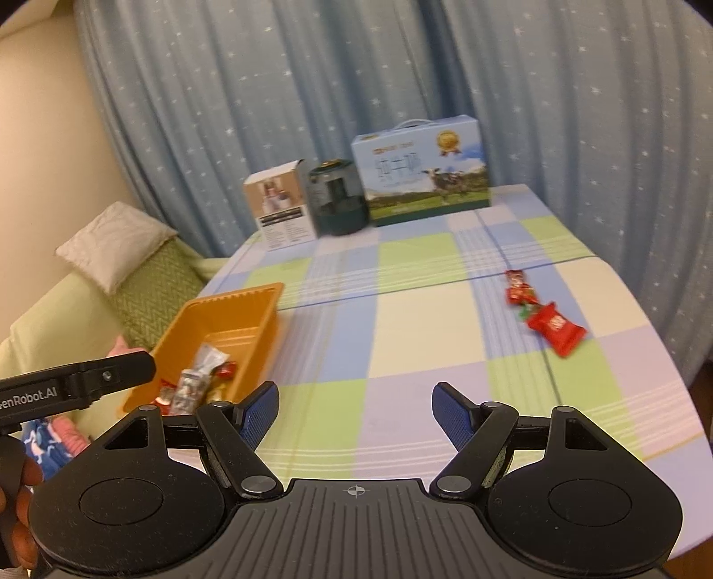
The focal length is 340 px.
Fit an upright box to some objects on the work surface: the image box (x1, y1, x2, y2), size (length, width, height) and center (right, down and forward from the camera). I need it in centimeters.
red snack packet: [526, 302, 586, 358]; [6.4, 4.5, 3.0]; [24.3, 4.7, 35.3] cm

